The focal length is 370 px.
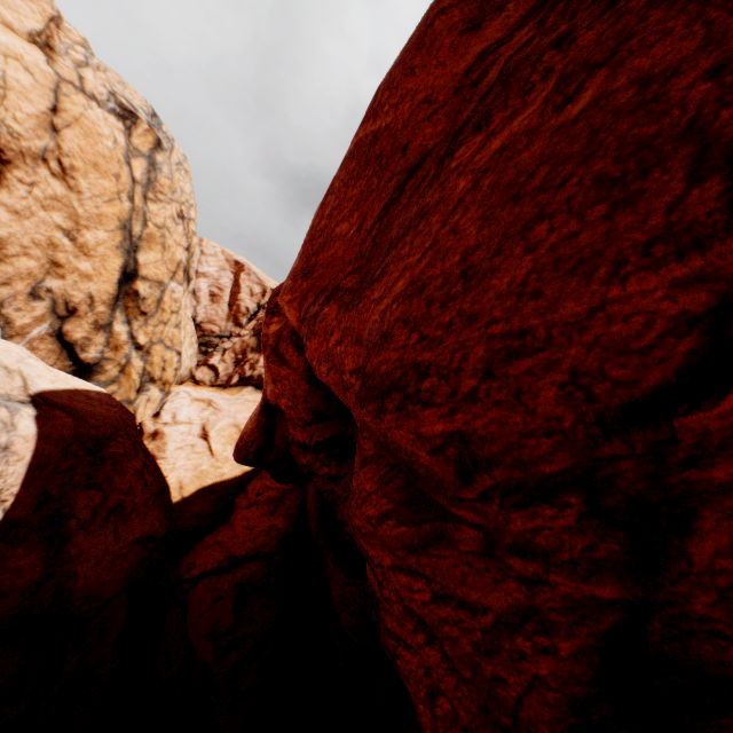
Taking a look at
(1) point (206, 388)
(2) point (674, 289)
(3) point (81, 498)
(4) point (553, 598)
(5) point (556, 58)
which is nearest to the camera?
(2) point (674, 289)

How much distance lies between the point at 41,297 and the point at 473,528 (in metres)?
19.0

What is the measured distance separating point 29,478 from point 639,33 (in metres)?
7.65

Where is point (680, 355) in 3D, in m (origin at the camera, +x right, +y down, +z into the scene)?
(1.74, -0.06, 2.03)

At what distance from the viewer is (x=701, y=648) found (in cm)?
220

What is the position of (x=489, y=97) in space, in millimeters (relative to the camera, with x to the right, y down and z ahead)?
(1203, -2624, 3580)

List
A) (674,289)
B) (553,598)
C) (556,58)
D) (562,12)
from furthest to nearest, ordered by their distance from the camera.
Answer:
(562,12) → (556,58) → (553,598) → (674,289)

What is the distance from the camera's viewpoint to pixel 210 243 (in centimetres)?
4341

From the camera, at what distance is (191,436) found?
2077cm

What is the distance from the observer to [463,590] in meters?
3.44

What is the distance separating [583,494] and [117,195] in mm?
22006

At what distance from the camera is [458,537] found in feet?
11.0

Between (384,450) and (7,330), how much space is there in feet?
56.3

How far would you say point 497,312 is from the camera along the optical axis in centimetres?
273

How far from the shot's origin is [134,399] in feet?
66.0

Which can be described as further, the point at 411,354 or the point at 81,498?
the point at 81,498

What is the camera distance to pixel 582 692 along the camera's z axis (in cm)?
270

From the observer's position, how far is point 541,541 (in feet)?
8.77

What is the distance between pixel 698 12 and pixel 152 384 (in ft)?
79.2

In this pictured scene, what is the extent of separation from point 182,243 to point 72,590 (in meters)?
21.7

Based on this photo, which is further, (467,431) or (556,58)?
(556,58)

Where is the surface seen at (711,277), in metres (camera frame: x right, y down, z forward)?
(1.88, -0.48, 2.00)

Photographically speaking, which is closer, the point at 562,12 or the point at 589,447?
the point at 589,447
